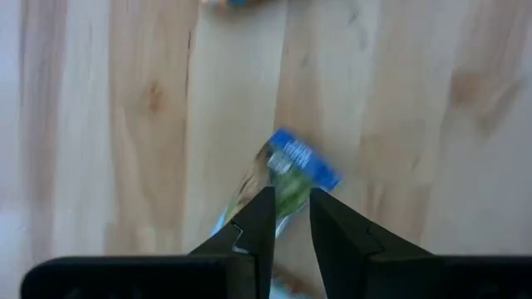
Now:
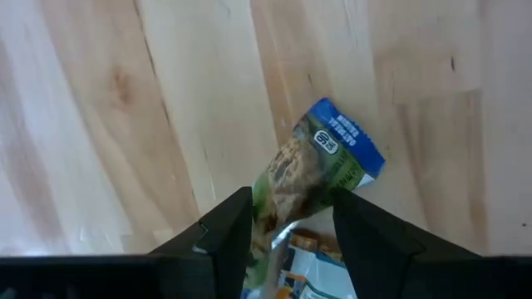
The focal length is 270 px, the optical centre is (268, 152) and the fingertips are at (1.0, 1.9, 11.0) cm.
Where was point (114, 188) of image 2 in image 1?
[115, 179]
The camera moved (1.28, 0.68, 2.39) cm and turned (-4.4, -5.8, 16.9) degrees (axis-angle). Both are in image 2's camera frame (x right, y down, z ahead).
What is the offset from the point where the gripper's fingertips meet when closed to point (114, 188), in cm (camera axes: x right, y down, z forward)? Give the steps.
Same point in image 1: (115, 179)
Lens distortion: small
Without the rotation = (115, 179) rotated by (4.4, 5.8, -16.9) degrees = (161, 195)
Disparity in x = 161 − 114 = 47 px
Pixels from centre = 161 − 268 = -107 px
Depth = (focal length × move right − pixels from centre × move ahead) / disparity = (270 × 1.28 − (-107) × 2.39) / 47 = (345.6 − (-255.73)) / 47 = 601.33 / 47 = 12.8 cm
Right of the camera = (x − centre x) × depth / focal length = (114 − 268) × 12.8 / 270 = -7.3 cm
Down from the camera = (y − centre y) × depth / focal length = (188 − 152) × 12.8 / 270 = 1.7 cm
Offset = (right, down, depth) − fingertips = (-7.3, 1.7, 12.8) − (1.0, 1.9, 11.0) = (-8.3, -0.2, 1.8) cm
Between the fingers? no
